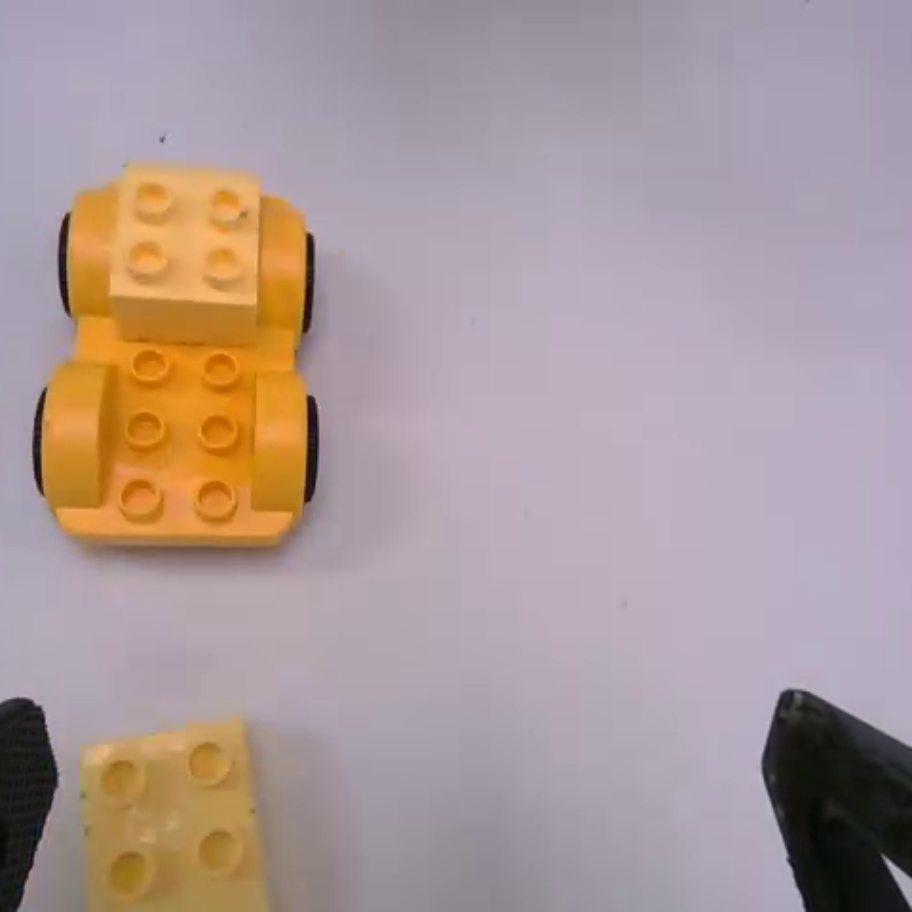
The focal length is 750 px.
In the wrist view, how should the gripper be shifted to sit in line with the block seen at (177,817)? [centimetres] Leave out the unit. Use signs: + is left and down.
4.4, 5.0
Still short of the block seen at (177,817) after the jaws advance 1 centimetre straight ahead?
yes
